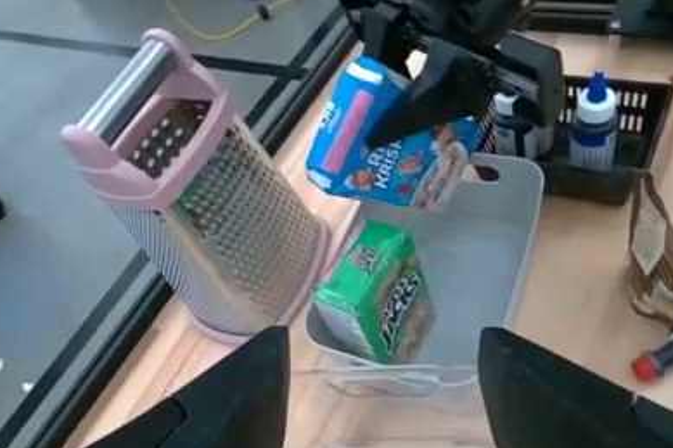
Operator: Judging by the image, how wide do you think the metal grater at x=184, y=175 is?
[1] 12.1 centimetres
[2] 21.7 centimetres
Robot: 1
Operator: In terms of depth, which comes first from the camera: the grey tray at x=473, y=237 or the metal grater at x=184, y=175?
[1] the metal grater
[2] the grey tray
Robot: 1
